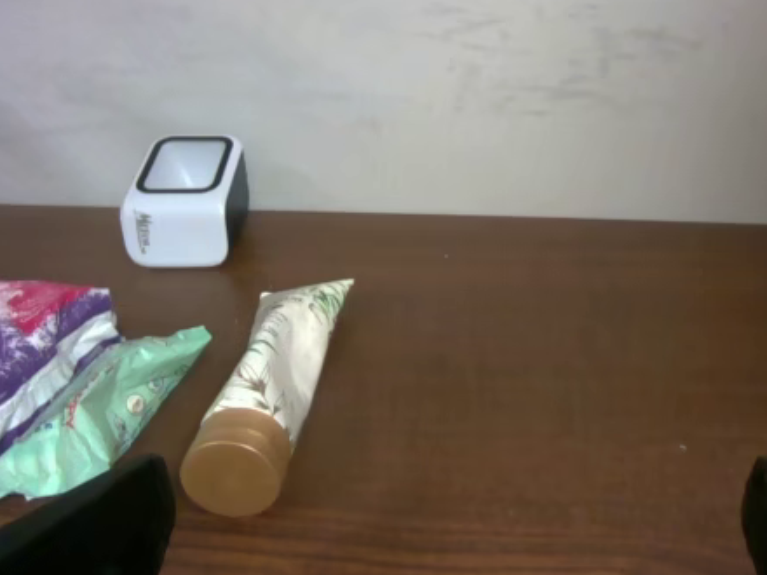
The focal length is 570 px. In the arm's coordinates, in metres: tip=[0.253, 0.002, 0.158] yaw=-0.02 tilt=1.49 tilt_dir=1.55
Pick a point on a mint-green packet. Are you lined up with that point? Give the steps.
Mint-green packet: pixel (79, 438)
Going straight down, the gripper lands: below the image
Error right in the image ≈ -0.184 m
Error up in the image ≈ 0.139 m
Image right, in the arm's axes = (cos(yaw), sin(yaw)) = (cos(-0.02), sin(-0.02)) = (1.000, -0.020)
Image up, in the arm's axes = (-sin(yaw), cos(yaw)) = (0.020, 1.000)
Move = error right × image right + error up × image up = -0.184 × (1.000, -0.020) + 0.139 × (0.020, 1.000) = (-0.181, 0.143) m
Target = tip + move = (0.253, 0.002) + (-0.181, 0.143) = (0.072, 0.145) m
Distance to move = √((-0.181)² + 0.143²) = 0.231 m
Lined up (within 0.02 m)? 0.231 ≥ 0.02, so no
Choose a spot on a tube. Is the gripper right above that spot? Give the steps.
Tube: pixel (237, 457)
Going straight down, the gripper lands: below the image
Error right in the image ≈ -0.101 m
Error up in the image ≈ 0.127 m
Image right, in the arm's axes = (cos(yaw), sin(yaw)) = (cos(-0.02), sin(-0.02)) = (1.000, -0.020)
Image up, in the arm's axes = (-sin(yaw), cos(yaw)) = (0.020, 1.000)
Move = error right × image right + error up × image up = -0.101 × (1.000, -0.020) + 0.127 × (0.020, 1.000) = (-0.098, 0.129) m
Target = tip + move = (0.253, 0.002) + (-0.098, 0.129) = (0.155, 0.131) m
Distance to move = √((-0.098)² + 0.129²) = 0.162 m
Lined up (within 0.02 m)? 0.162 ≥ 0.02, so no
